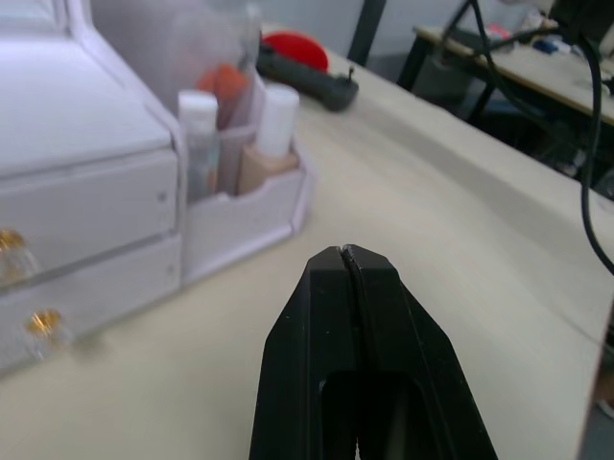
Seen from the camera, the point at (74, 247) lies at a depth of 168 mm.
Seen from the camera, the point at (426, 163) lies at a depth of 506 mm.
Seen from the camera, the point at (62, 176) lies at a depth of 147 mm.
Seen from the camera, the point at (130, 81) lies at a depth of 199 mm.
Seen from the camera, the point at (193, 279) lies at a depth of 253 mm.
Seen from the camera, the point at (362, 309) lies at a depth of 69 mm.
